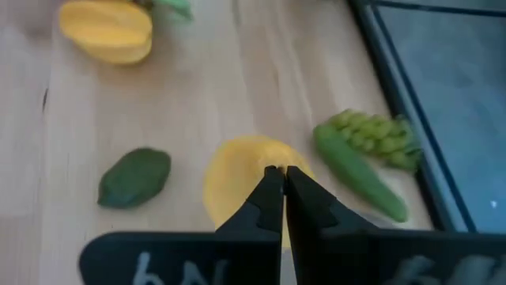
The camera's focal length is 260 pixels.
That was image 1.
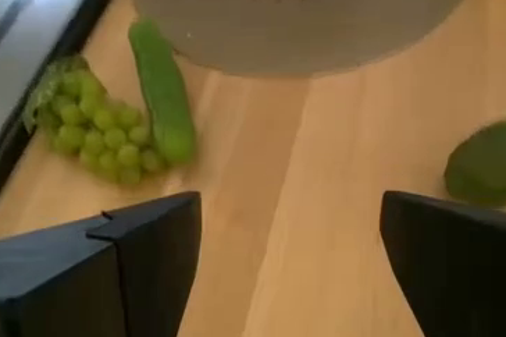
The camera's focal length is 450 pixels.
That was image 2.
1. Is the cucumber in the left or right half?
left
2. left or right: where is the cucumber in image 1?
right
